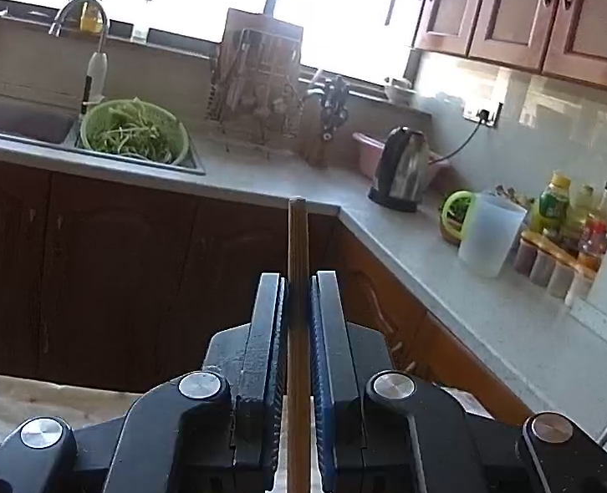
[request] From the camera, how far is the surface at (361, 402)?
[reply] Around 0.08 m.
[request] From the camera, how far is the surface at (201, 328)?
[reply] Around 1.35 m.
[request] From the camera, how far is the surface at (278, 70)?
[reply] Around 1.51 m.
[request] From the camera, how far is the surface at (169, 274)?
[reply] Around 1.26 m.
